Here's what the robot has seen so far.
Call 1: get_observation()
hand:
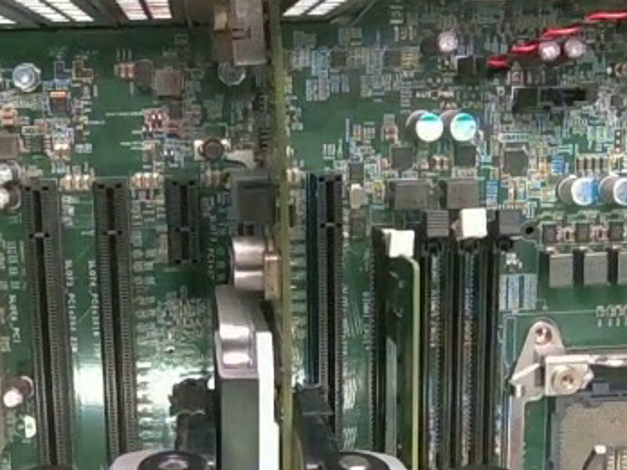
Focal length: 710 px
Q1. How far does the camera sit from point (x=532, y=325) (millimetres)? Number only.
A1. 228

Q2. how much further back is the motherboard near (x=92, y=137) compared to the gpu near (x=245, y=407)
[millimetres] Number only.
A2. 60

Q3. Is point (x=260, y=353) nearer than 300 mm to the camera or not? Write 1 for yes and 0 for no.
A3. 1

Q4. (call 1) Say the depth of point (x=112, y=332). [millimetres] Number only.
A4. 207

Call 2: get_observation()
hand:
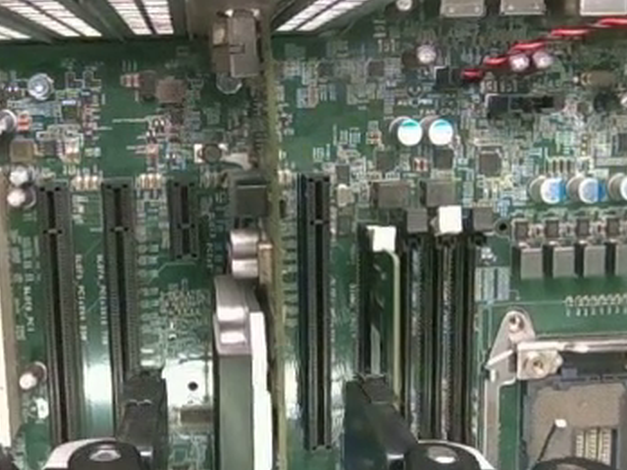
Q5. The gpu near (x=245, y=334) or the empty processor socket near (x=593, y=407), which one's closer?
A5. gpu

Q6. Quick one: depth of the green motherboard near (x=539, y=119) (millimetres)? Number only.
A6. 238

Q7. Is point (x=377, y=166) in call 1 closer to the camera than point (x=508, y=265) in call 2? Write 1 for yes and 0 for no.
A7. 1

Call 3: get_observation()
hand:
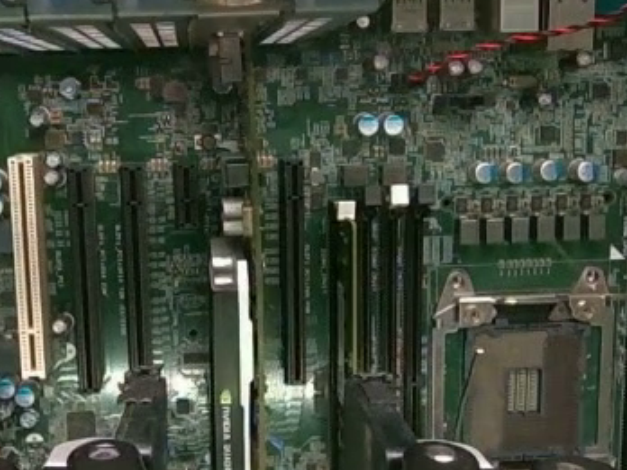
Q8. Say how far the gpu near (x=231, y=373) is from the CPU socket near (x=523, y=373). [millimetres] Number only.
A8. 141

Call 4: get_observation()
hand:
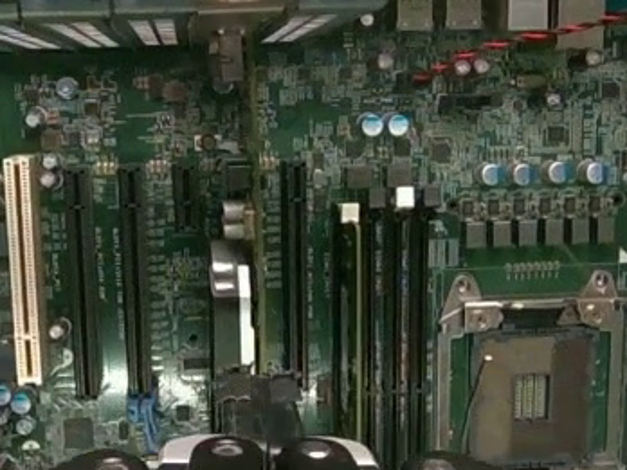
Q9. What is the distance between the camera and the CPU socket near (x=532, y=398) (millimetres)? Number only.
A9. 306

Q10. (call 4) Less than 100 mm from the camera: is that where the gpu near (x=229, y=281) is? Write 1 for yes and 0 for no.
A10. 0

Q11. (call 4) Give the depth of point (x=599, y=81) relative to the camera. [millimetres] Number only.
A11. 288

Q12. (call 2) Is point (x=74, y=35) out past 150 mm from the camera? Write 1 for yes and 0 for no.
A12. 1

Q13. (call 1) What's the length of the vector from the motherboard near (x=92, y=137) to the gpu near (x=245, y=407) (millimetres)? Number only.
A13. 99

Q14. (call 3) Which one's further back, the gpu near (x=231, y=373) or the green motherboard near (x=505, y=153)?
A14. green motherboard

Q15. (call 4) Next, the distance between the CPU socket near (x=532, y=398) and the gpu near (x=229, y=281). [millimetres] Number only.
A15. 153

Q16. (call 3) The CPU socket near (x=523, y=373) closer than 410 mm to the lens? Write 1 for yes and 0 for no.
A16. 1

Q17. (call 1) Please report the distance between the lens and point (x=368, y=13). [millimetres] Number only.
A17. 204

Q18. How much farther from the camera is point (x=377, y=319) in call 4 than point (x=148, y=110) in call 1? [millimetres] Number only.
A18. 90

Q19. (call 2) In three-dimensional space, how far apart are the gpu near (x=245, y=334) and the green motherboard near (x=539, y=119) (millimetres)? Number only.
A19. 129

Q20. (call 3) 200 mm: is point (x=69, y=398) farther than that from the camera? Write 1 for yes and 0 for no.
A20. 1

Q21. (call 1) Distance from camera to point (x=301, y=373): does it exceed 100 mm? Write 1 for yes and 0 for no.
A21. 1

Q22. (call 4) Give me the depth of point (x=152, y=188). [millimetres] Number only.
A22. 265

